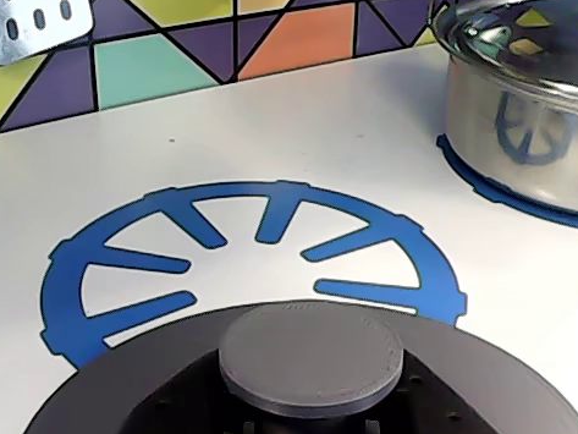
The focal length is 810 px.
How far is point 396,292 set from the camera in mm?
194

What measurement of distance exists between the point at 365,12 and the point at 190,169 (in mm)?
133

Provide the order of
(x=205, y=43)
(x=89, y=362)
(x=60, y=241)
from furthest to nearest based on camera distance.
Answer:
1. (x=205, y=43)
2. (x=60, y=241)
3. (x=89, y=362)

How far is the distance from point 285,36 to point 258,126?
0.197 feet

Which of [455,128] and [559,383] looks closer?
[559,383]

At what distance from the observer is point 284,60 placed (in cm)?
33.2

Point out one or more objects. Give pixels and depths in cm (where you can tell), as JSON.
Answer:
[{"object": "lid", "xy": [312, 356]}, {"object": "shiny silver pot", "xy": [556, 126], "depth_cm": 21.2}, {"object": "blue burner ring", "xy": [117, 273]}]

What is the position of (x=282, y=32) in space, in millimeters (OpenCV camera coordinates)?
(-2, -75, 324)

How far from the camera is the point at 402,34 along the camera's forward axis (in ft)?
1.19

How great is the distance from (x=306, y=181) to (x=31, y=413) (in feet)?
0.39

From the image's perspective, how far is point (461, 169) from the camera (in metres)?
0.26

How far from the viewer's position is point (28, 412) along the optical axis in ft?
0.51

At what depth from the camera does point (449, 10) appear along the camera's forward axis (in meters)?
0.27

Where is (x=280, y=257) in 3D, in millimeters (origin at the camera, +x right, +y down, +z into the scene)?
(-2, 10, 208)

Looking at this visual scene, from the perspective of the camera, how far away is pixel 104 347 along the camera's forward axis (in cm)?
17.3

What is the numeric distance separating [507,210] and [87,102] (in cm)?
15.4

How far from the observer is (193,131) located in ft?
0.92

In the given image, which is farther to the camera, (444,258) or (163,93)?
(163,93)
